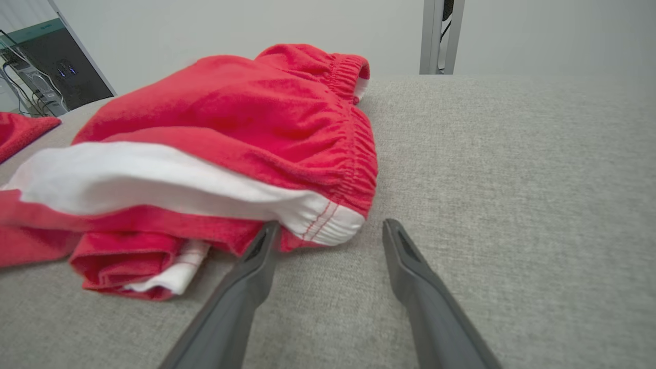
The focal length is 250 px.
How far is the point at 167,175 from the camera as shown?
8.1 centimetres

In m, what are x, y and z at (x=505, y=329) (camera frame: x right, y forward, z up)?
(0.059, 0.083, -0.042)

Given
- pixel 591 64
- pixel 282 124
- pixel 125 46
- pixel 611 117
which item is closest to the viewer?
pixel 282 124

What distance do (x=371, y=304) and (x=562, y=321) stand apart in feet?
0.210

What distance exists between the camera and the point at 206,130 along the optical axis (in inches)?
3.63

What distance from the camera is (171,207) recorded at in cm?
9.1

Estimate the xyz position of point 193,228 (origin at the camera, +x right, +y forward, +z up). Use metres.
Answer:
(-0.050, 0.094, -0.009)

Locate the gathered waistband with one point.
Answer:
(359, 154)

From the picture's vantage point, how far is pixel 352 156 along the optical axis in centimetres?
10.0

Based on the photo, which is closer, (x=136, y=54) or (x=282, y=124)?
(x=282, y=124)

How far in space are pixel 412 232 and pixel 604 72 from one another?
23.80 inches

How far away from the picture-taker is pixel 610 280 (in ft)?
0.288

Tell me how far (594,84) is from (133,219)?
12.74 inches

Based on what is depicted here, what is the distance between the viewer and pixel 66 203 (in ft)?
0.276

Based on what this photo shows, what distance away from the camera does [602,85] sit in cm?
19.3

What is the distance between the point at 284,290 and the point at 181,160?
6.3cm

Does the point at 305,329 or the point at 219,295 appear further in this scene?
the point at 305,329

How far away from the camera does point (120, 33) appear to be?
66.8 centimetres
